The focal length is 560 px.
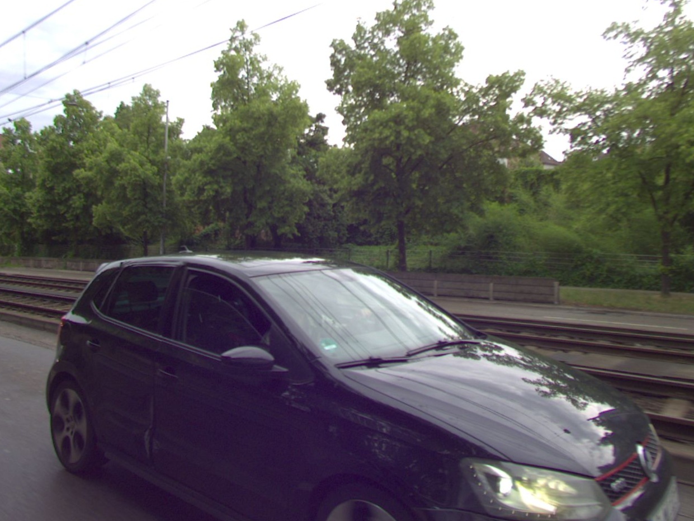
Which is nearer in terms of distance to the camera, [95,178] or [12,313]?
[12,313]

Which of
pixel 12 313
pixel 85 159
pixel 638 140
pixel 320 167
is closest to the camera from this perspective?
pixel 12 313

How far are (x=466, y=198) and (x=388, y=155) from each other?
359 cm

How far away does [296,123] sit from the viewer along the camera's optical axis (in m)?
26.7

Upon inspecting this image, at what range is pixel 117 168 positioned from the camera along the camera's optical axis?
34.1 metres

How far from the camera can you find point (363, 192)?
72.3 feet

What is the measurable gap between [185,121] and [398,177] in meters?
18.5

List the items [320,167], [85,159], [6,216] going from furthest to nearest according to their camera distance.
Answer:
[6,216] → [85,159] → [320,167]

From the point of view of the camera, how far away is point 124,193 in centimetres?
3383

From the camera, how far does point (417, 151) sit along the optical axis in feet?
64.5

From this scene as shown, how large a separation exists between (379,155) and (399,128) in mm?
2493

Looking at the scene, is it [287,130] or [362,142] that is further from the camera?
[287,130]

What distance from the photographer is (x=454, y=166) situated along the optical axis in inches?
893

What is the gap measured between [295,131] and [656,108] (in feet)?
56.5

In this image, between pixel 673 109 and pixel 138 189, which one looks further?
pixel 138 189

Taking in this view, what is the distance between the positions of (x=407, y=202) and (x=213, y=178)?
32.7ft

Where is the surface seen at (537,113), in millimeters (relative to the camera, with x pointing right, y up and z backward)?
(7472, 5624, -22098)

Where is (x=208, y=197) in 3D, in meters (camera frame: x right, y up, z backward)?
(-6.47, 2.89, -25.73)

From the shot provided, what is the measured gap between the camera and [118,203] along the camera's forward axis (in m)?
37.3

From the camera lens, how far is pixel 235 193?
27.9 meters

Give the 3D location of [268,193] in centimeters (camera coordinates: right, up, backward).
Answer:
(-399, 328, -2808)

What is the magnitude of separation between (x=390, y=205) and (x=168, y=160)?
16416mm

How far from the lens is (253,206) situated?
29.2 m
